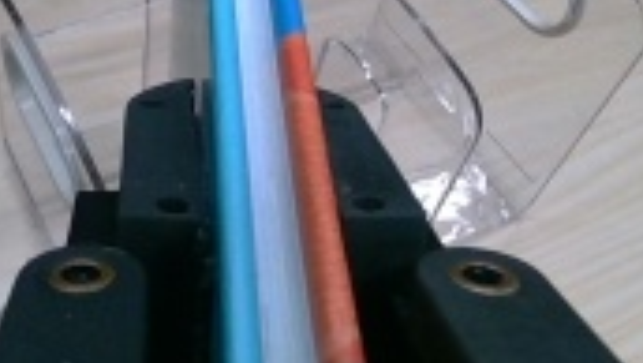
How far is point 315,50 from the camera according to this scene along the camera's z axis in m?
0.420

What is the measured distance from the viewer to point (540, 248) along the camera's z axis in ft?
1.477

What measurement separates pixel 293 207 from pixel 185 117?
0.031 m

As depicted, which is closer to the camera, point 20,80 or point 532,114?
point 20,80

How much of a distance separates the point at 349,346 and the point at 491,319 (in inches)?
0.47

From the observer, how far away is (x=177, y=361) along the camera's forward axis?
8.3 centimetres

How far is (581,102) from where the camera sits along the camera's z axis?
1.303ft

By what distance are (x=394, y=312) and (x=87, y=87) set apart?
398 millimetres

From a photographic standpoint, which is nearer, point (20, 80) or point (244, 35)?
point (244, 35)

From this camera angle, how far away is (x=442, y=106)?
35.1 centimetres

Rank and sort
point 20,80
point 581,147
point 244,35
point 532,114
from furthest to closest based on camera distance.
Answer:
point 581,147 > point 532,114 > point 20,80 > point 244,35

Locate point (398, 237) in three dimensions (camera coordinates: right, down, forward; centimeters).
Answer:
(0.7, 0.5, 8.2)

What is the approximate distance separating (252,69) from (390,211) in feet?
0.066

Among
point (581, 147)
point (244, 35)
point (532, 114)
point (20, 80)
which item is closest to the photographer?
point (244, 35)

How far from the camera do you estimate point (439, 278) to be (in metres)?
0.076

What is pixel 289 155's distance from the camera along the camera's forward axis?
8.0 cm

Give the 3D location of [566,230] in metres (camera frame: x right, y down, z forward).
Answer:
(0.125, 0.024, 0.461)

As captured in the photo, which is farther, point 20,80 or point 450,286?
point 20,80

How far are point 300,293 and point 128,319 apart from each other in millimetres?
15

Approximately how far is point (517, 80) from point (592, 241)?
0.319ft

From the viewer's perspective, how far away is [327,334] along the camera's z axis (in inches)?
2.72

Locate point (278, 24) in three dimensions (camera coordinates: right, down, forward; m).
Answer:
(-0.005, -0.017, 0.090)

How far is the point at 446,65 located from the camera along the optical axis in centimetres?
33.8
